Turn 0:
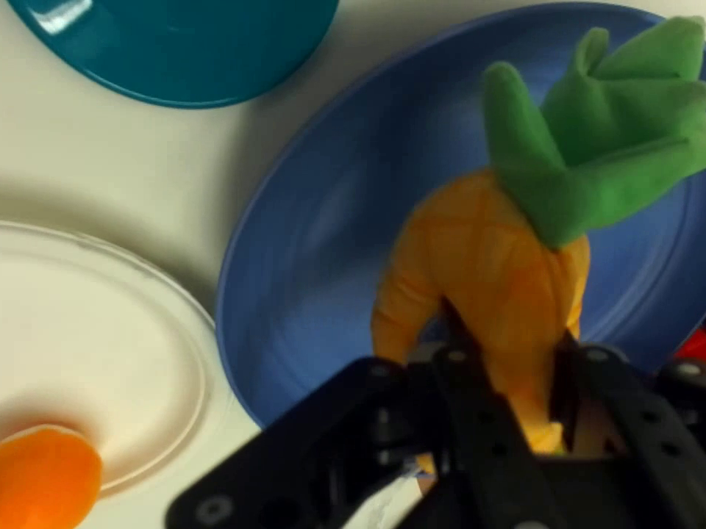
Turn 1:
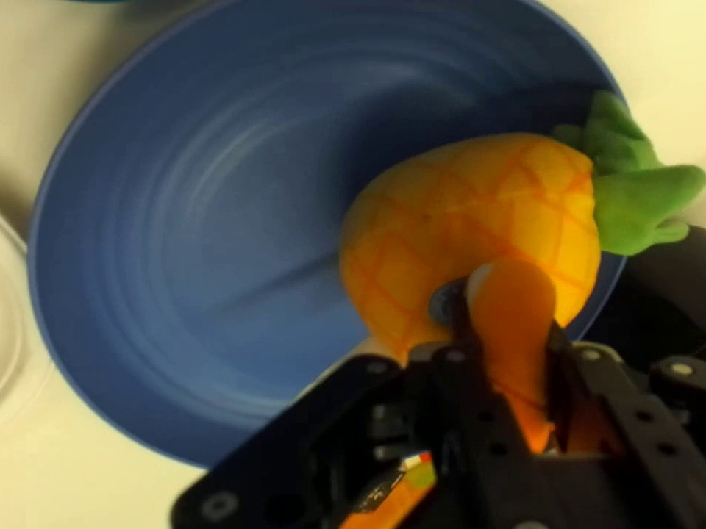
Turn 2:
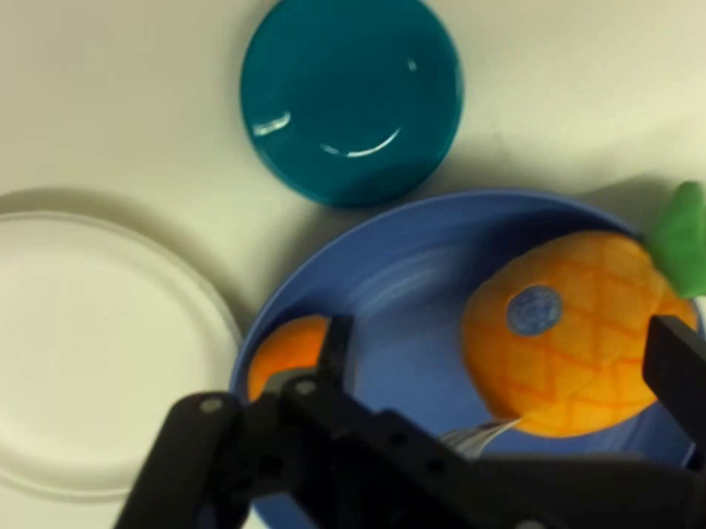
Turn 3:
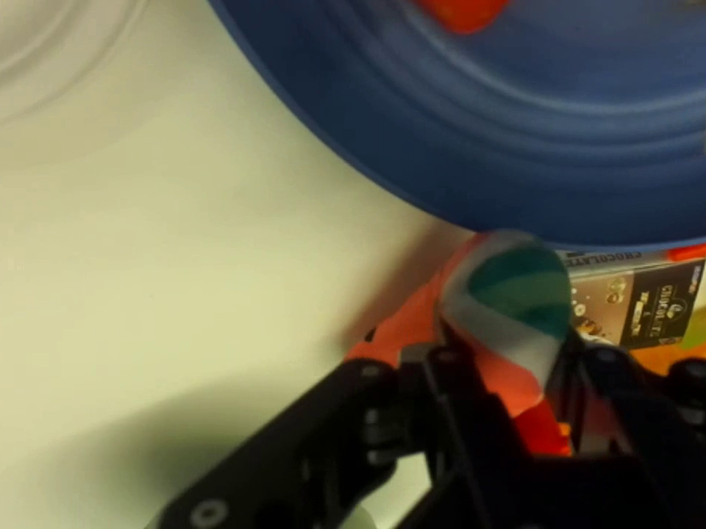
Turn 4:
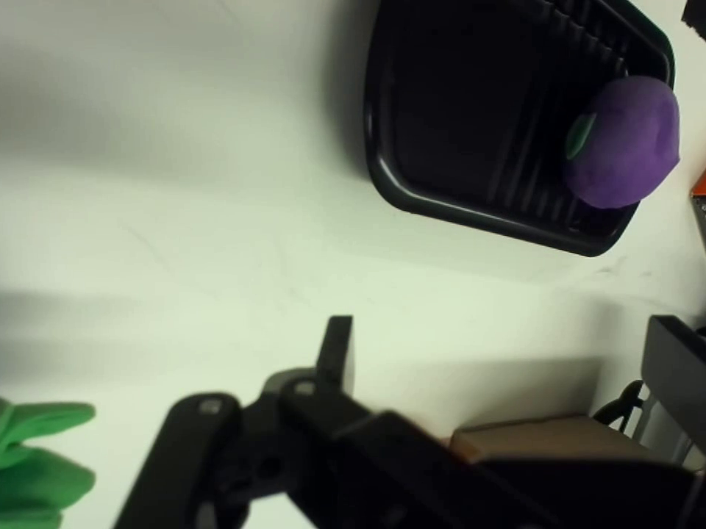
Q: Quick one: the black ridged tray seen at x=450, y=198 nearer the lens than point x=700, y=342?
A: No
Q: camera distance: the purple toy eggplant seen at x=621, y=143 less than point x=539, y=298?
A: Yes
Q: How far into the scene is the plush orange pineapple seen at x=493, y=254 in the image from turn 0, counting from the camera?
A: 14.3 cm
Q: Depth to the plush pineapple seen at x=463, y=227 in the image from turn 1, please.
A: 17.7 cm
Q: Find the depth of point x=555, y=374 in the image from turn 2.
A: 22.6 cm
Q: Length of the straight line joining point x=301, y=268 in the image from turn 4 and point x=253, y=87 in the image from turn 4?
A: 8.8 cm
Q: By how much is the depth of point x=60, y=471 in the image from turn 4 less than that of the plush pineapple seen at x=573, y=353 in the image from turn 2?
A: 5.0 cm
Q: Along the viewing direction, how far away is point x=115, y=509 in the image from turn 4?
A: 25.4 cm
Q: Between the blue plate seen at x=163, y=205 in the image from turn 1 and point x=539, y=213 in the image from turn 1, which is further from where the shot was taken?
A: The blue plate seen at x=163, y=205 in the image from turn 1
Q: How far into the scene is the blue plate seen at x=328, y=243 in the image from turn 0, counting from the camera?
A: 23.7 cm
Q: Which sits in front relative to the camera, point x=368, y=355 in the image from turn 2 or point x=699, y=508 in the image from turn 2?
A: Point x=699, y=508 in the image from turn 2
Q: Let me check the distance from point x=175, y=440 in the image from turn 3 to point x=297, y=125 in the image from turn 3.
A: 19.0 cm
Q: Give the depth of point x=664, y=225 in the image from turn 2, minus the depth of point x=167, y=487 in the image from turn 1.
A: -8.5 cm
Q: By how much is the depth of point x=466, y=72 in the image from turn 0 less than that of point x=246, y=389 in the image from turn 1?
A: 8.8 cm
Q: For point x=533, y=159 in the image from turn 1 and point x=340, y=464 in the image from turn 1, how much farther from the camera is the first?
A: 7.9 cm
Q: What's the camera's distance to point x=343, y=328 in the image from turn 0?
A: 27.0 cm
